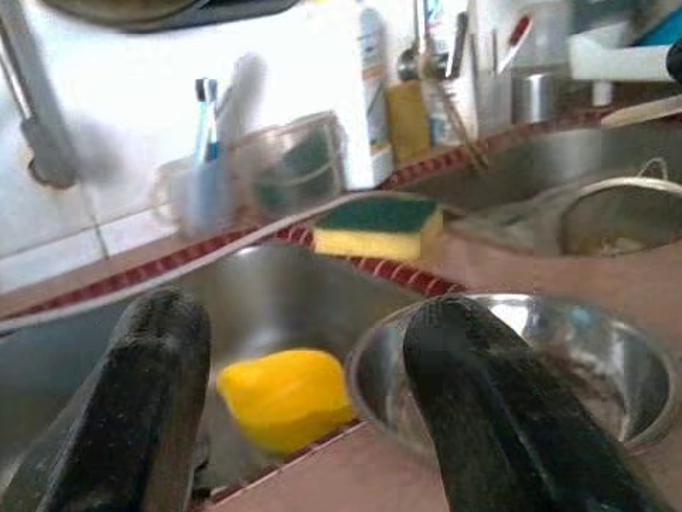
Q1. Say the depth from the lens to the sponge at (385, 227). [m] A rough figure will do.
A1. 0.48 m

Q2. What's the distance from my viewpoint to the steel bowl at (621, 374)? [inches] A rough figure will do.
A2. 11 in

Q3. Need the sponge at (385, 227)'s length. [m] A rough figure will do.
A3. 0.11 m

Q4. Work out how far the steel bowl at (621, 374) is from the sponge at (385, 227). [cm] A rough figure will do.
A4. 23 cm

